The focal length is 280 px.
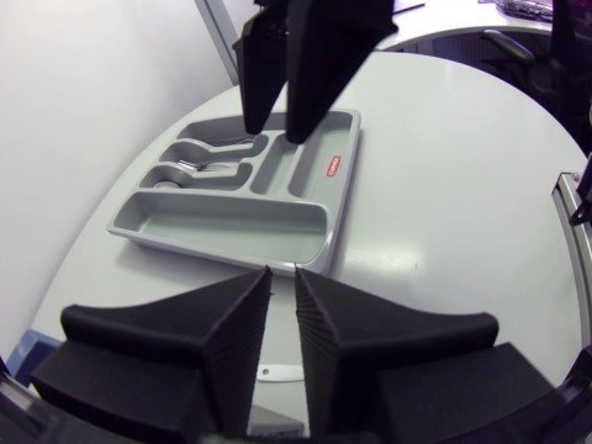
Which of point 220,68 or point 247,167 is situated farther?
point 220,68

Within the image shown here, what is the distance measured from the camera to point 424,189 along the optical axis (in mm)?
318

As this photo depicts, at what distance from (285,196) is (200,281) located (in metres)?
0.151

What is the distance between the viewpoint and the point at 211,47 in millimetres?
891

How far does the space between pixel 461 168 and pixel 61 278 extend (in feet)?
2.502

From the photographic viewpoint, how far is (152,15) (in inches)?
24.72

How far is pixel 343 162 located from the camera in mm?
344

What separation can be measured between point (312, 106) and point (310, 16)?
0.046m

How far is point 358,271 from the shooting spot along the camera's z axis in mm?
282

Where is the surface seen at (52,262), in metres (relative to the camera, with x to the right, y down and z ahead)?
(-0.566, 0.108, 0.465)

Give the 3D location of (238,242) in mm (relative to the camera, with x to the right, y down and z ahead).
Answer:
(-73, 27, 354)

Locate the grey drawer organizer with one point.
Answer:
(312, 252)

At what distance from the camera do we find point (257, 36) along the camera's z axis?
174 mm

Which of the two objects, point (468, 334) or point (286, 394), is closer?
point (468, 334)

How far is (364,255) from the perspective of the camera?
0.956ft

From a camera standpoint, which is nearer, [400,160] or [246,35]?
[246,35]

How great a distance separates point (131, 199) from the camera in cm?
41.4

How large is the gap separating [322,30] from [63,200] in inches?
26.97
